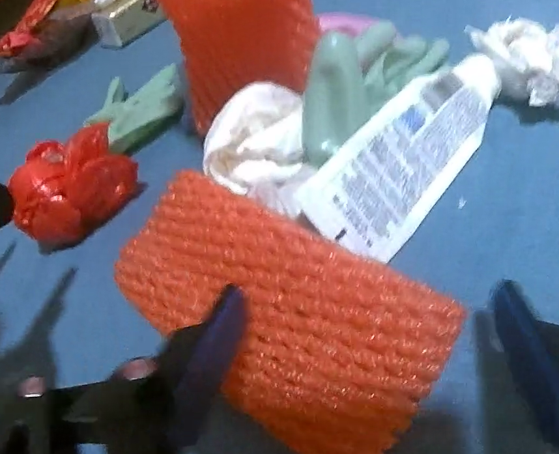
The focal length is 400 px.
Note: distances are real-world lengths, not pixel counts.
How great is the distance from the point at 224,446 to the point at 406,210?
11.5cm

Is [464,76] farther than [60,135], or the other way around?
[60,135]

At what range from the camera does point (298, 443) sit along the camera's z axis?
0.108m

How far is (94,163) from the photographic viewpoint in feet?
0.679

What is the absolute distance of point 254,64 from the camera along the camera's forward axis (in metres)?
0.185

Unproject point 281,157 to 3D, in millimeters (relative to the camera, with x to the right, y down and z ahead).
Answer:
(0, -30, 175)

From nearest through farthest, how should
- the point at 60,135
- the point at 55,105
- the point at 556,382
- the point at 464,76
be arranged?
the point at 556,382, the point at 464,76, the point at 60,135, the point at 55,105

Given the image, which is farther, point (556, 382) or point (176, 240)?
point (176, 240)

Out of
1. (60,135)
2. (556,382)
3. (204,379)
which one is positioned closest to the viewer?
(556,382)

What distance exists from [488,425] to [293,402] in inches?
2.38

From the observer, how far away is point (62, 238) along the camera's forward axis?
214 millimetres

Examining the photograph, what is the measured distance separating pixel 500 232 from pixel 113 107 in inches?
10.94

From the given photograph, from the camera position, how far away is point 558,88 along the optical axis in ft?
0.504

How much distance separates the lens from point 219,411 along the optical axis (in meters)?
0.135

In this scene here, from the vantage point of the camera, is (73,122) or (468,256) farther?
(73,122)

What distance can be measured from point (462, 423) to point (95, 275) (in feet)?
0.608

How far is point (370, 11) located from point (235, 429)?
33.0 centimetres

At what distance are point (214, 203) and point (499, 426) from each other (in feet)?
0.413

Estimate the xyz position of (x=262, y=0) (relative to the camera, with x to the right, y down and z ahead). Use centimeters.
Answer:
(-1.2, -9.9, 15.9)

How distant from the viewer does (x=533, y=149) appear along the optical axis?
0.530ft

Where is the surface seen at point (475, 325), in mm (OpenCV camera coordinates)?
(65, 36, 124)

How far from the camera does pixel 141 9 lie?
0.449m

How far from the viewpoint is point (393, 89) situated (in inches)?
6.90
